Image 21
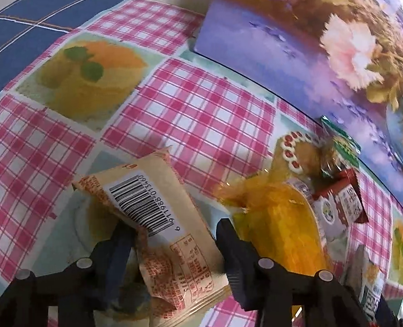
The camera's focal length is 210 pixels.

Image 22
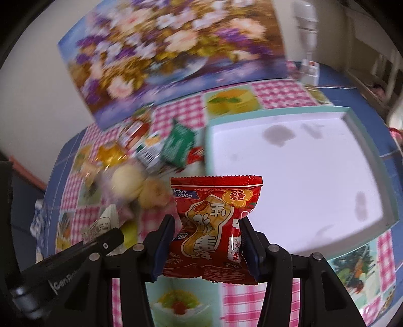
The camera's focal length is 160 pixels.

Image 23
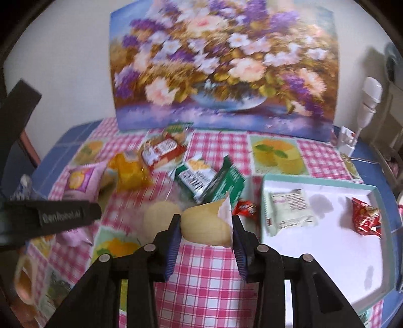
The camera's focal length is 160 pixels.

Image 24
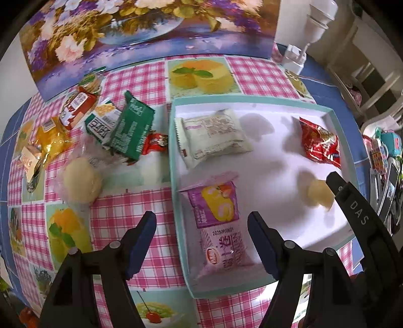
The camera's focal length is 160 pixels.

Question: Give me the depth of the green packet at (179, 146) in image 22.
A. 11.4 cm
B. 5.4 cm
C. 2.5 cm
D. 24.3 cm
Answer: D. 24.3 cm

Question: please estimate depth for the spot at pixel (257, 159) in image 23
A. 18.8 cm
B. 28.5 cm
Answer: B. 28.5 cm

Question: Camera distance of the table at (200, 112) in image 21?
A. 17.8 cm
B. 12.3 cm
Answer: A. 17.8 cm

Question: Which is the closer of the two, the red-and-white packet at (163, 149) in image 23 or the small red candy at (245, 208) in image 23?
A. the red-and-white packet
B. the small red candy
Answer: B. the small red candy

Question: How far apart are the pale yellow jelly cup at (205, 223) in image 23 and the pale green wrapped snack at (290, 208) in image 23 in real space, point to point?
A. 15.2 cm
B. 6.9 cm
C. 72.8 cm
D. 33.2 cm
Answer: A. 15.2 cm

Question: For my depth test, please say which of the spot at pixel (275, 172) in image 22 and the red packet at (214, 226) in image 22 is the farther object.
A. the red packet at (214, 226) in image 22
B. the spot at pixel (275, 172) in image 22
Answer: B. the spot at pixel (275, 172) in image 22

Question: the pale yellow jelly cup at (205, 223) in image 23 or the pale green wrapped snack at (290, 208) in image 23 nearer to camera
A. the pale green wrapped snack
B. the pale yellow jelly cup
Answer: B. the pale yellow jelly cup

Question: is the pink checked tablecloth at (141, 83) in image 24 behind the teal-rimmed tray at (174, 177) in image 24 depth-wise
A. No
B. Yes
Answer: B. Yes

